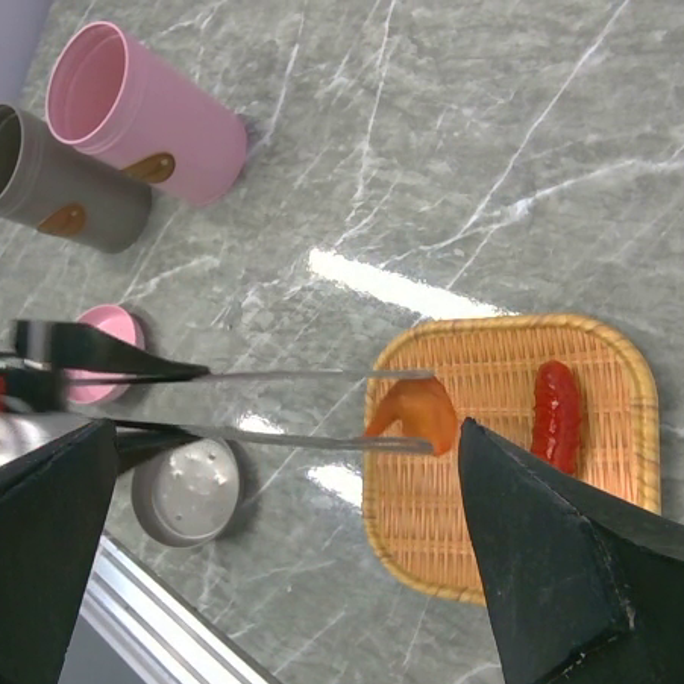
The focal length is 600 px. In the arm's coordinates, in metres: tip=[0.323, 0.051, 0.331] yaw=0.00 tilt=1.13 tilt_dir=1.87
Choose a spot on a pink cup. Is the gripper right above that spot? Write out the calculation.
Pink cup: pixel (128, 109)
Spot straight below the gripper: (541, 451)
Offset right in the image ≈ -0.272 m
Offset up in the image ≈ 0.273 m
Image right, in the arm's axes = (cos(yaw), sin(yaw)) = (cos(0.00), sin(0.00)) = (1.000, 0.000)
Image up, in the arm's axes = (-sin(yaw), cos(yaw)) = (0.000, 1.000)
Move = offset right · image right + offset up · image up = -0.272 · (1.000, 0.000) + 0.273 · (0.000, 1.000) = (-0.272, 0.273) m
Goal = tip + move = (0.323, 0.051) + (-0.272, 0.273) = (0.051, 0.324) m
Length of the move = √((-0.272)² + 0.273²) = 0.385 m
Lined up (within 0.02 m)? 0.385 ≥ 0.02, so no
